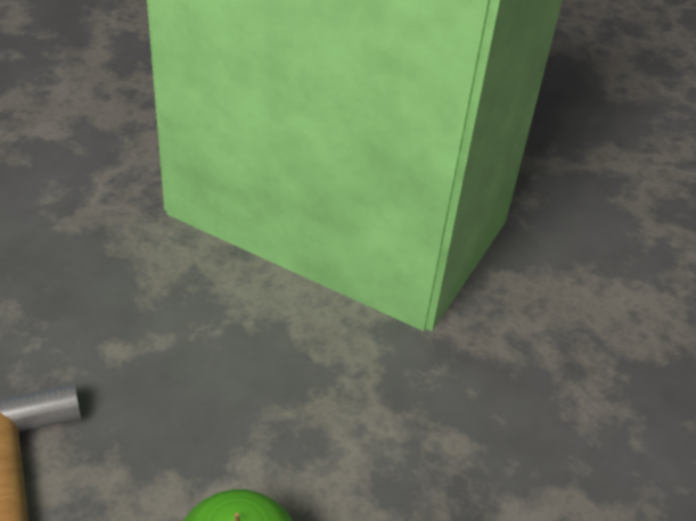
| front-most of the point at (63,396), the point at (602,157) | The point at (63,396) |
| point-to-point distance the point at (583,490)–the point at (669,331) | 18.2 cm |
| depth difference (the point at (669,331) farther than the point at (583,490)) | 11.5 cm |
